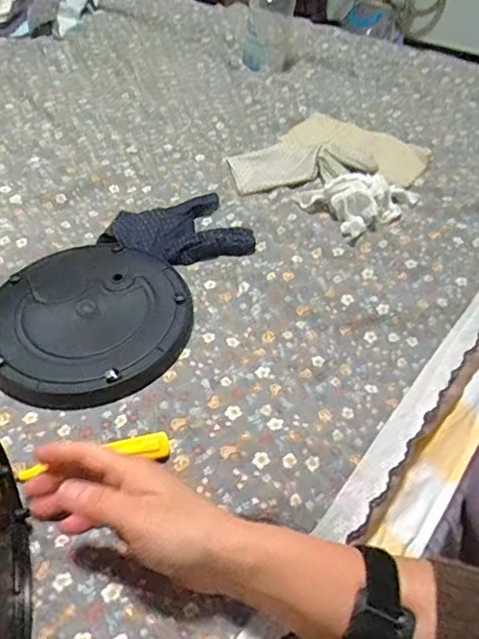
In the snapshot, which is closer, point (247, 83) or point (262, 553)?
point (262, 553)

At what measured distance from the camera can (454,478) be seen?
500 millimetres

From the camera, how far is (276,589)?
1.113 feet

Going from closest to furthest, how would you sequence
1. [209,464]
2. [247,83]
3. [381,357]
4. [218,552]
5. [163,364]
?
[218,552], [209,464], [163,364], [381,357], [247,83]

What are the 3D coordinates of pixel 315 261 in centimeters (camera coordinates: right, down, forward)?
(8.2, -6.3, 58.2)

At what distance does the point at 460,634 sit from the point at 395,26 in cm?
235.4

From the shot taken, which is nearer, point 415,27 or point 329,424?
point 329,424

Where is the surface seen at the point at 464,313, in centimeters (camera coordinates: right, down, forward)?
(23.2, -0.6, 55.6)

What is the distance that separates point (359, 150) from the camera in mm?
690

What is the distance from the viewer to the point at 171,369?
18.77 inches

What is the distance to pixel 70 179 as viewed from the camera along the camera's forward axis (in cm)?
68.0

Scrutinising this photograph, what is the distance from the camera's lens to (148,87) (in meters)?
0.89

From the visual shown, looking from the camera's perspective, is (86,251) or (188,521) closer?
(188,521)

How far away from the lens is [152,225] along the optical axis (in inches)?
24.11

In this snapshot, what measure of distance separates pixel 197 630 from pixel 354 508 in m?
0.15

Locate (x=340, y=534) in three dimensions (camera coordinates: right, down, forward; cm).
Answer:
(8.0, 16.9, 43.1)

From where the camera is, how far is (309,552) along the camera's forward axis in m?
0.35

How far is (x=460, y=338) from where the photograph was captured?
1.805ft

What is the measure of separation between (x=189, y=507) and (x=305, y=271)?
300 millimetres

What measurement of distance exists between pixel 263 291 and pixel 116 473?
0.842ft

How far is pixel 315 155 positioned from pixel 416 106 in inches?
8.57

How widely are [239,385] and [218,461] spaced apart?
0.07 metres

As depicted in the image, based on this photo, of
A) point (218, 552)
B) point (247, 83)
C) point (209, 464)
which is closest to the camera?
point (218, 552)
